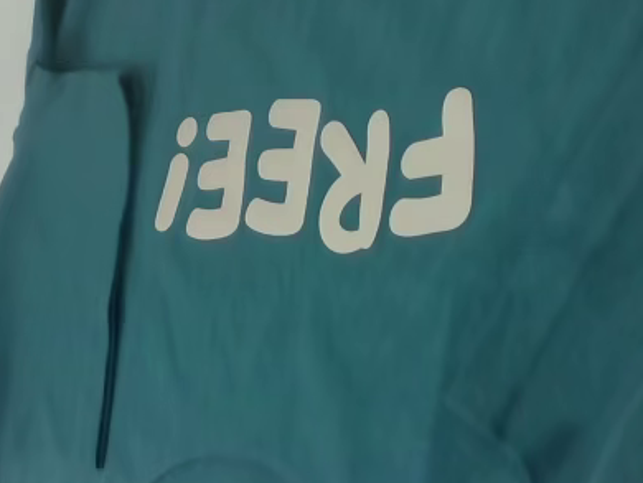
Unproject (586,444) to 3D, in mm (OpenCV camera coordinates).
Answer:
(71, 55, 270)

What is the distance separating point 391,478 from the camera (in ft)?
1.036

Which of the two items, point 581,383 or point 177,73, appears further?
point 177,73

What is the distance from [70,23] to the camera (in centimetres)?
53.6

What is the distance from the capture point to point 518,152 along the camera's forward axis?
0.305 meters

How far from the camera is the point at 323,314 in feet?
1.167

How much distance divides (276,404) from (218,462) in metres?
0.037

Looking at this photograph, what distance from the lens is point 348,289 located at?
349mm

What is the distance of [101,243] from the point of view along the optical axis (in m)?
0.472

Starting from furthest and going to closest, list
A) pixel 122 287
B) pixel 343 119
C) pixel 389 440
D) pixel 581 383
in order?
pixel 122 287
pixel 343 119
pixel 389 440
pixel 581 383

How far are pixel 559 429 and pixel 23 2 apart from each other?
0.445 metres

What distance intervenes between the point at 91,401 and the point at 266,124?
0.508 ft

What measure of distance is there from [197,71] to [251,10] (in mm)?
40

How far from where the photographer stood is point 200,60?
442 mm

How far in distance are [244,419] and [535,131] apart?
154 millimetres

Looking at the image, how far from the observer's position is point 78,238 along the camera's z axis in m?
0.488

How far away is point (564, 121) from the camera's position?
0.968 ft

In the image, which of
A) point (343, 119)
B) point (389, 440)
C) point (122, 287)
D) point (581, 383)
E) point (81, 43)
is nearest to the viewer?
point (581, 383)

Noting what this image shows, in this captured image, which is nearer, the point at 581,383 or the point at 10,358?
the point at 581,383

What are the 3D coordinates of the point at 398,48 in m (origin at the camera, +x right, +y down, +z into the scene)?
(0.027, -0.068, 0.353)

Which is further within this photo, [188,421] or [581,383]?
[188,421]

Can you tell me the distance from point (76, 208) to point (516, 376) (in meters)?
0.277

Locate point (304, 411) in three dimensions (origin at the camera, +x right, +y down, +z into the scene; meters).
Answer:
(-0.006, 0.060, 0.352)
